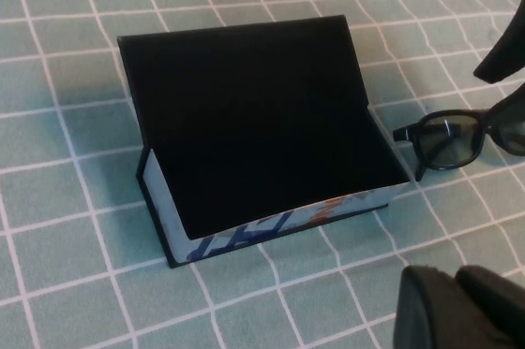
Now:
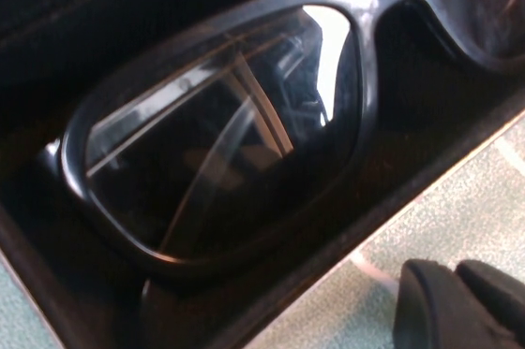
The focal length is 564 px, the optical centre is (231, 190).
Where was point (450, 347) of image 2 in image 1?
on the gripper
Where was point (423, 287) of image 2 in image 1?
on the gripper
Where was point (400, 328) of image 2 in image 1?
on the gripper
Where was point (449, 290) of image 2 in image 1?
on the gripper
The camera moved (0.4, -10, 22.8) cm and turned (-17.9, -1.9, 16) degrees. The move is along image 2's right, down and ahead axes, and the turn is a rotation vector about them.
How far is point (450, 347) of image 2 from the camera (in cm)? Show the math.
Match in image 1: it moves with the camera, so can't triangulate
Estimated depth ≈ 7.8 cm
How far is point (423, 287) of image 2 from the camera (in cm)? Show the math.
Match in image 1: it moves with the camera, so can't triangulate
Estimated depth ≈ 9.9 cm
